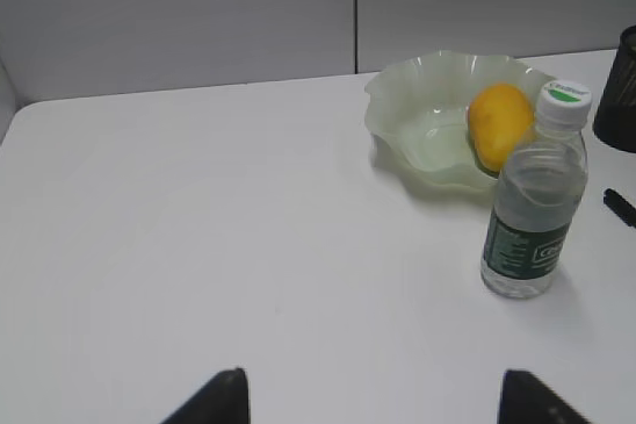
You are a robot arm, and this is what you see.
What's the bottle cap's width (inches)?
1.2

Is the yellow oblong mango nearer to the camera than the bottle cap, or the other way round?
bottle cap

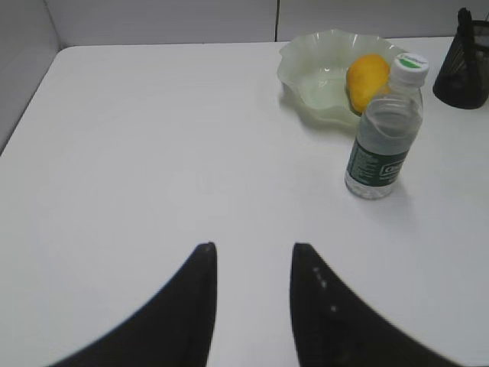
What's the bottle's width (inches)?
2.2

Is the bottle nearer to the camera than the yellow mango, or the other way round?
bottle

